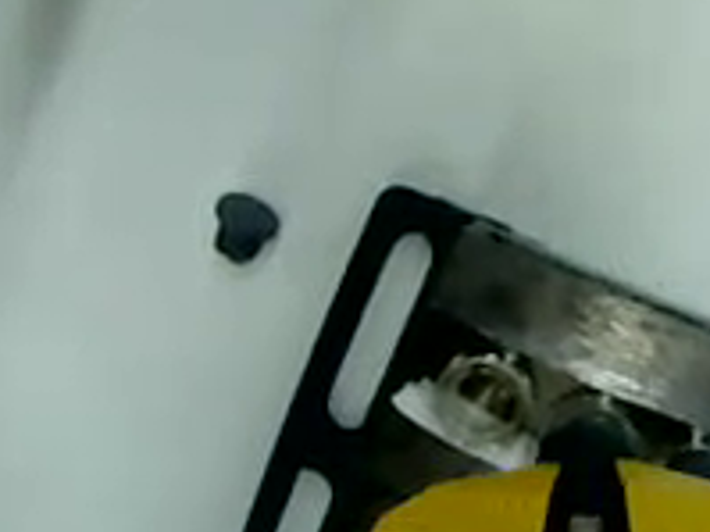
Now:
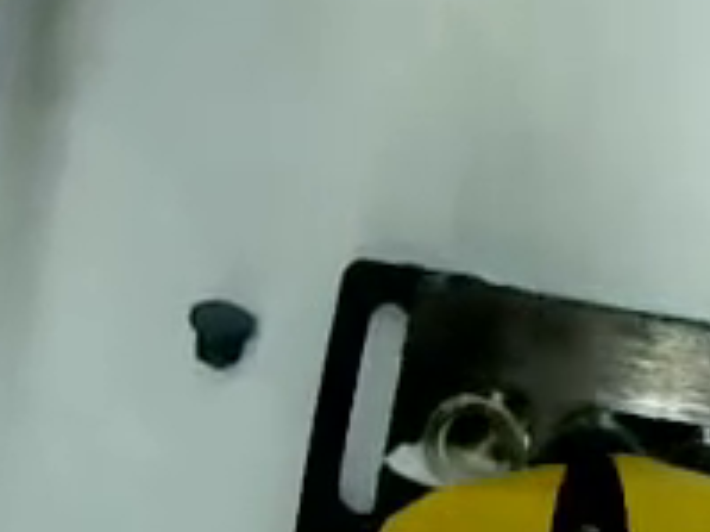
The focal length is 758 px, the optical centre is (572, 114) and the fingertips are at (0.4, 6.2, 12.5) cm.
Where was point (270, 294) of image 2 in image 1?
[298, 200]
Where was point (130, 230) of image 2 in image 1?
[163, 109]
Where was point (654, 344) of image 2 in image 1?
[660, 334]
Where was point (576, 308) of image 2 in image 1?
[592, 281]
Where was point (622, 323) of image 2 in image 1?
[633, 305]
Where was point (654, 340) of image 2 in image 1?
[660, 330]
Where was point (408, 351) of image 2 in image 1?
[426, 284]
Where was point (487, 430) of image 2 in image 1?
[492, 385]
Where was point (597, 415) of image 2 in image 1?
[598, 398]
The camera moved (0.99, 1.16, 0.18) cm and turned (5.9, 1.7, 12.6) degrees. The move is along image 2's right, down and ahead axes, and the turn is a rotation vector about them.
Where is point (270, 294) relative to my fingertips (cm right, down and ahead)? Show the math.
In image 1: (298, 200)
Lens distortion: too large to triangulate
Depth ~ 19.2 cm
Right of the camera ~ -8.2 cm
Down from the camera ~ 4.9 cm
Offset = (right, down, depth) - fingertips = (-8.2, 4.9, 19.2) - (0.4, 6.2, 12.5) = (-8.6, -1.3, 6.7) cm
Would the fingertips close on that exact spot? no
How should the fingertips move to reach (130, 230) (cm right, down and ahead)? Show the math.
In image 1: (163, 109)
Lens distortion: too large to triangulate
Depth ~ 19.7 cm
Right of the camera ~ -13.2 cm
Down from the camera ~ 3.5 cm
Offset = (right, down, depth) - fingertips = (-13.2, 3.5, 19.7) - (0.4, 6.2, 12.5) = (-13.6, -2.7, 7.2) cm
Would the fingertips close on that exact spot? no
